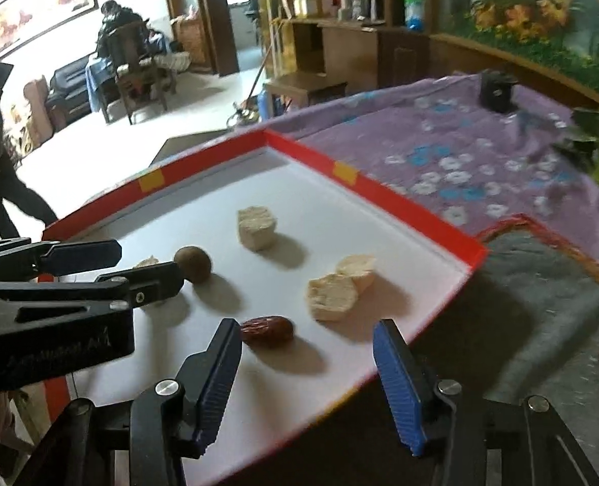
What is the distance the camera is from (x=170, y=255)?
225mm

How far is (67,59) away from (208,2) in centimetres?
217.5

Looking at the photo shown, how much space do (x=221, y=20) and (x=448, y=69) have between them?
116.50 inches

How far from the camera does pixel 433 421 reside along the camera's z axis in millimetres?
62

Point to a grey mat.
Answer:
(529, 319)

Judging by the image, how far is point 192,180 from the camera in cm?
30.4

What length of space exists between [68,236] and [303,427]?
273 millimetres

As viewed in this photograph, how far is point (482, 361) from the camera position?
15.1 cm

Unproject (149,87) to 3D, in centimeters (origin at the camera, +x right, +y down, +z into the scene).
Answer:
(-168.1, -175.0, 289.9)

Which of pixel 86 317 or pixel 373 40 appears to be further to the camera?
pixel 373 40

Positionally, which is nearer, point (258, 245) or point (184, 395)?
point (184, 395)

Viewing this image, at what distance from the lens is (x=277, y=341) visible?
16.2cm

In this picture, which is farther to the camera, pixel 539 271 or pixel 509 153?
pixel 509 153

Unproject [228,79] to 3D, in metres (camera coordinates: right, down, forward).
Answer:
(-0.822, -1.890, 3.199)

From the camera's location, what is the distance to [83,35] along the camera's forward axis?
2803mm

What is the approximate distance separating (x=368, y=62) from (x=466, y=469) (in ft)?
5.407

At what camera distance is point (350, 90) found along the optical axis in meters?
1.566

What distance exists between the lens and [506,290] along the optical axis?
0.184 meters

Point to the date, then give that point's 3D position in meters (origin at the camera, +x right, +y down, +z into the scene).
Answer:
(267, 330), at (-0.017, 0.046, 0.159)
